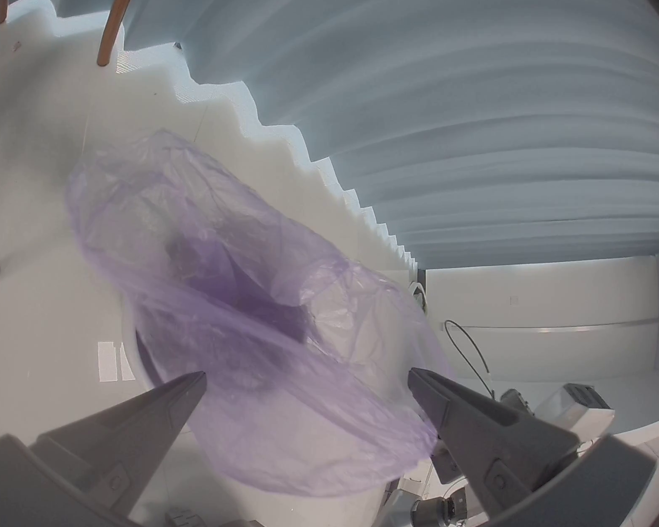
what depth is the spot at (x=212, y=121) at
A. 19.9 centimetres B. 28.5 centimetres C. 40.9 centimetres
C
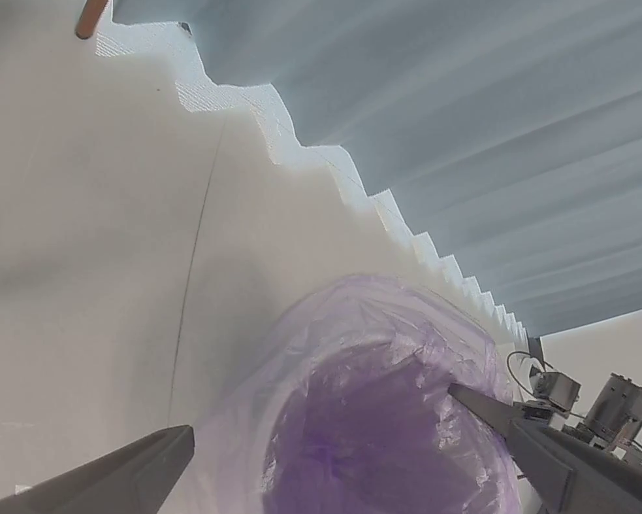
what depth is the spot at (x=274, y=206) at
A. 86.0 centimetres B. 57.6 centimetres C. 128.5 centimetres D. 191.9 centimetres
B
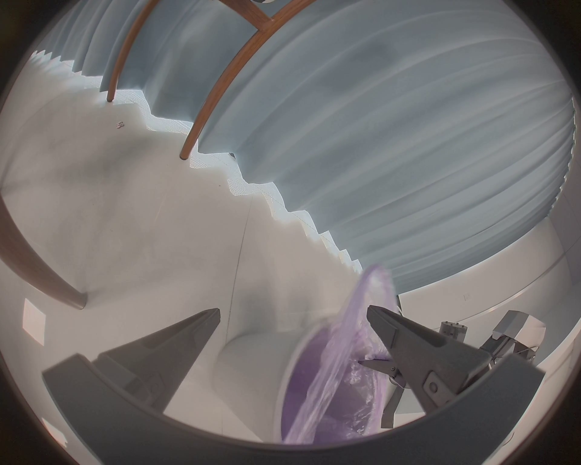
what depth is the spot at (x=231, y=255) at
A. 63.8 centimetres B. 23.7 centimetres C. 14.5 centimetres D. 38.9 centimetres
D
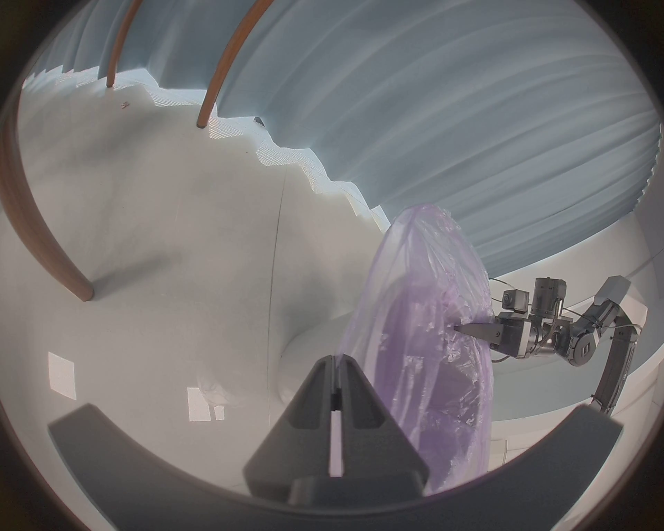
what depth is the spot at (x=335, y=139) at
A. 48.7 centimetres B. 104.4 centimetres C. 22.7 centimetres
A
